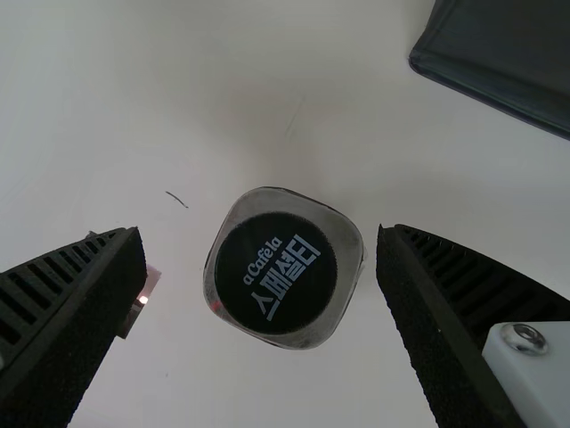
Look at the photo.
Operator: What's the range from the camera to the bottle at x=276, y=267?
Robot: approx. 0.108 metres
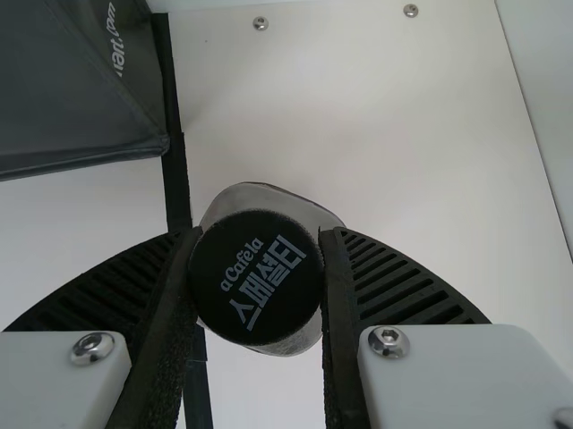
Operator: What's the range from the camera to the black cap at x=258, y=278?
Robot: approx. 0.093 metres
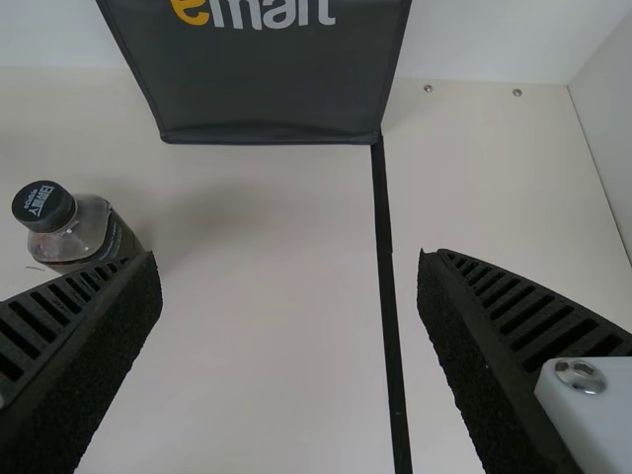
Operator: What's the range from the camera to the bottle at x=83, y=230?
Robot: approx. 0.328 metres
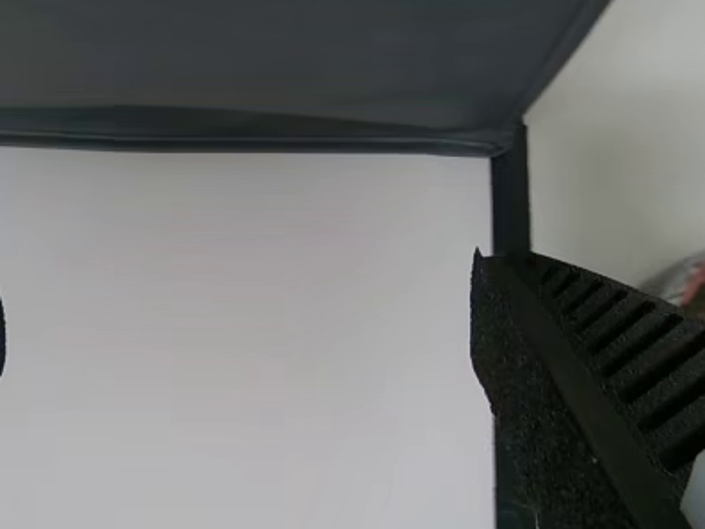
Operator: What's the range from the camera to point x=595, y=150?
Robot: approx. 0.353 metres
